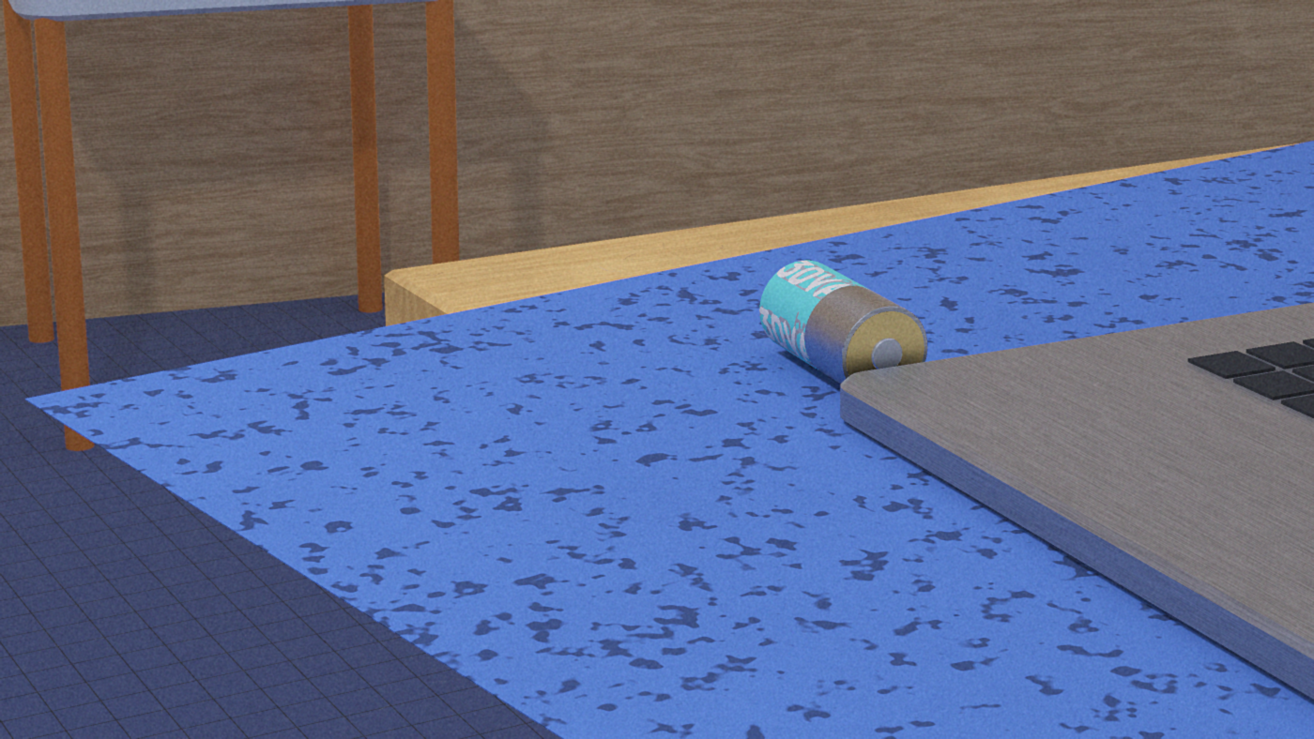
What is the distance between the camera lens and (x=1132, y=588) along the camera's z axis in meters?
0.546

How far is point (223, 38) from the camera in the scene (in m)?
2.911

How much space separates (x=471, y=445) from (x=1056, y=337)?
18.7 cm

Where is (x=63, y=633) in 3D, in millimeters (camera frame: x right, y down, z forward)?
(-491, 219, 2099)

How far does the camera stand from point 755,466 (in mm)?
626

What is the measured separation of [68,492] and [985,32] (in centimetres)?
138.0

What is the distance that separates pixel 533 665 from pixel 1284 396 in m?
0.228

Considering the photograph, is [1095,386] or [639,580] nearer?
[639,580]

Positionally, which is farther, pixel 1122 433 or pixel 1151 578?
pixel 1122 433

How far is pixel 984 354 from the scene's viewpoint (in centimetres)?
67.4

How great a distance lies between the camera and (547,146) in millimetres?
3075

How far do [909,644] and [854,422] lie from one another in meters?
0.131

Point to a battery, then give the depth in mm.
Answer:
(838,322), 670 mm

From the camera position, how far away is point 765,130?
3161mm

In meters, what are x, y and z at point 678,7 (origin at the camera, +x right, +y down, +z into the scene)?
(0.026, -0.440, 3.076)

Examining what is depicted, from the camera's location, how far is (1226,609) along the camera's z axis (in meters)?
0.517

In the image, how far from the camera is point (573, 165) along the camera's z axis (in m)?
3.093

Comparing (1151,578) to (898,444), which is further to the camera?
(898,444)
